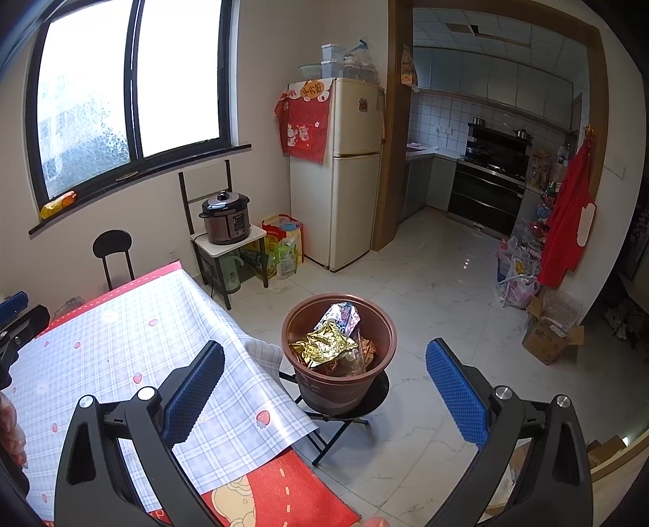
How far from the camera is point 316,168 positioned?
1548 millimetres

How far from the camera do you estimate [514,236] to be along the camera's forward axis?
6.632ft

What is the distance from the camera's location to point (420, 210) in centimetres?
302.2

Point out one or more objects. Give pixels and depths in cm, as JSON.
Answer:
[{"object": "white-and-purple packet", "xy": [340, 315], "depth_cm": 62.3}, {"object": "pressure cooker", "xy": [225, 216], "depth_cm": 125.8}, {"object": "table", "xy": [121, 348], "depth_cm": 41.6}, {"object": "small black folding stool", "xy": [376, 397], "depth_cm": 67.0}, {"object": "fridge", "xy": [345, 170], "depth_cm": 148.1}, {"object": "black chair", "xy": [111, 251], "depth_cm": 86.8}]

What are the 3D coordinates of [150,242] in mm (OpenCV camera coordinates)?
(-1092, -174, 1303)

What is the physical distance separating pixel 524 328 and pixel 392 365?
3.812ft

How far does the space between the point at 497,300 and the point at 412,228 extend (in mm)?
1242

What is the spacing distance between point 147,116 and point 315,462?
6.646ft

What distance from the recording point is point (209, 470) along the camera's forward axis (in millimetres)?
256

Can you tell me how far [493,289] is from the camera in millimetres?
1771

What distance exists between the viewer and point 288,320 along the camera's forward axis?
56.5cm

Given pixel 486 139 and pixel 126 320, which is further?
pixel 486 139

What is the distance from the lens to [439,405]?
101.6cm

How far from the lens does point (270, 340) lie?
1364 mm

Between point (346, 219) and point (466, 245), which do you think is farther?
point (466, 245)

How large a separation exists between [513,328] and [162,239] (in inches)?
98.88

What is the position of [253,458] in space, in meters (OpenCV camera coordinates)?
(-0.105, 0.283, 0.285)

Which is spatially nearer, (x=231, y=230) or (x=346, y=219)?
(x=231, y=230)
